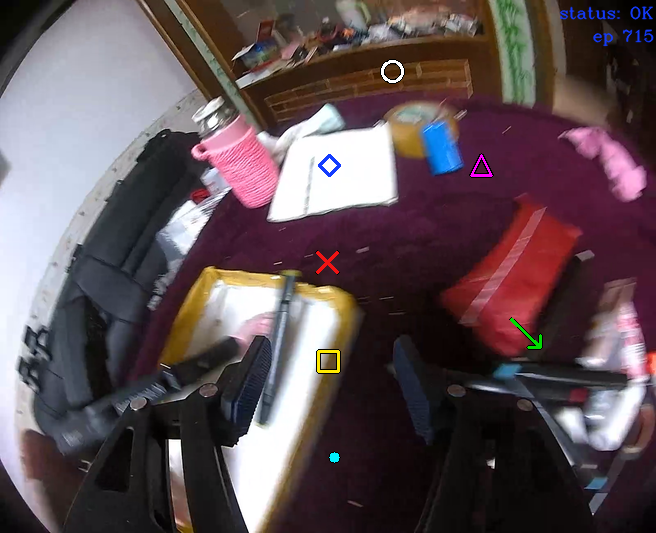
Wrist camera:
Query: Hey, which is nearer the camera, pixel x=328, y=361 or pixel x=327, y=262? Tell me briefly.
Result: pixel x=328, y=361
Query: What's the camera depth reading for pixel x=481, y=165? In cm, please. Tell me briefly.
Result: The camera is 27.2 cm from pixel x=481, y=165.
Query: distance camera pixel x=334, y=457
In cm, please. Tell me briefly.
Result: That's 17.3 cm.
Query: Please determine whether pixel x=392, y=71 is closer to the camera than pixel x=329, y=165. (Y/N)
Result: N.
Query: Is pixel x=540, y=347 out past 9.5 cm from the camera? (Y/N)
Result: Y.
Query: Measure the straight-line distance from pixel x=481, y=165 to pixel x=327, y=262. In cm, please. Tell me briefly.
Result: Approximately 24.8 cm.
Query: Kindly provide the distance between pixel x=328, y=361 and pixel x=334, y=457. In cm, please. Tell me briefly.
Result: Around 8.9 cm.
